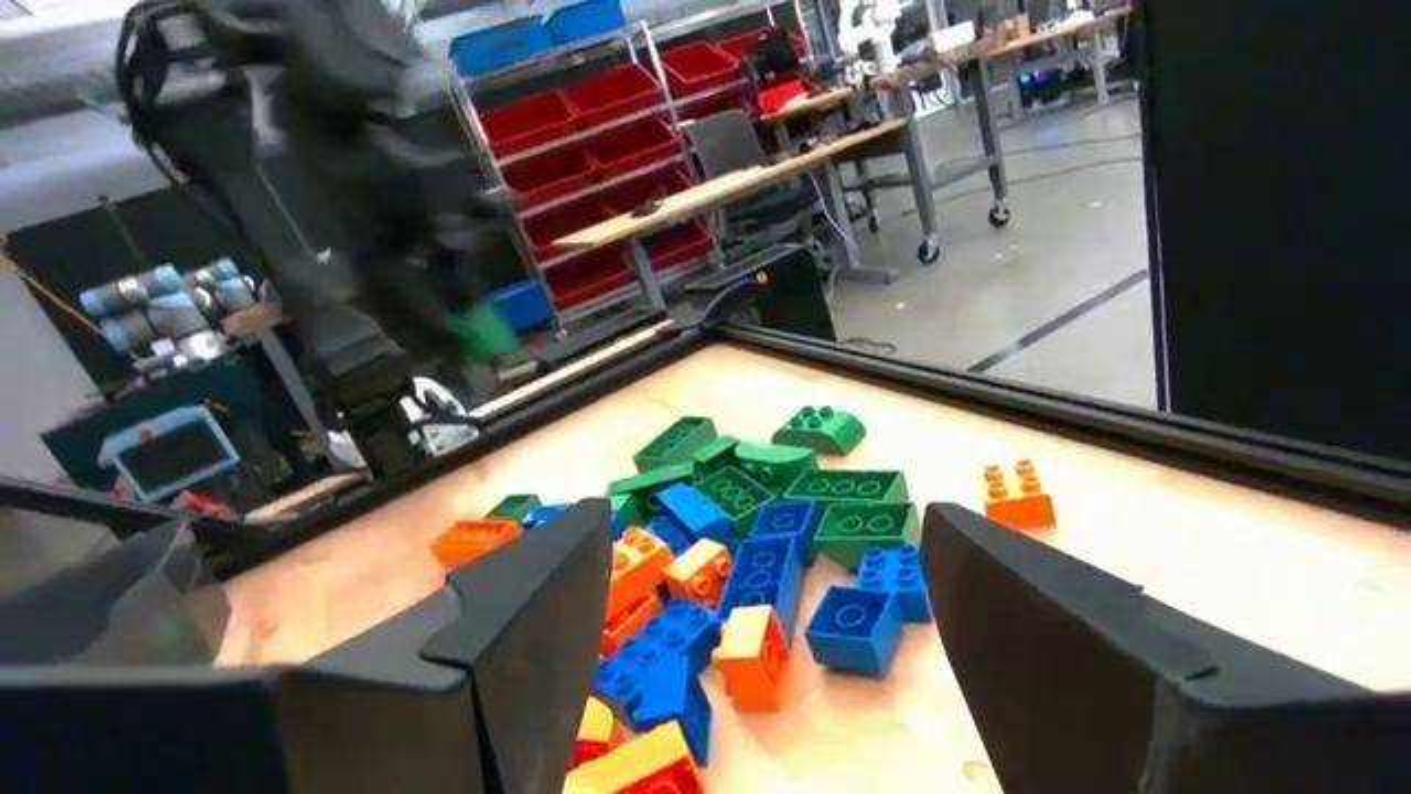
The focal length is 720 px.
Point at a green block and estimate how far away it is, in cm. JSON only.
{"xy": [825, 428], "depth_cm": 50.0}
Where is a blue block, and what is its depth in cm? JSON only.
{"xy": [854, 627], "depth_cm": 30.9}
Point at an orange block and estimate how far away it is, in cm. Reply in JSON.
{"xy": [697, 572], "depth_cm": 36.9}
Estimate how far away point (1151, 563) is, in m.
0.315
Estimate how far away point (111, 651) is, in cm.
46.5
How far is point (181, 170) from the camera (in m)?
0.600
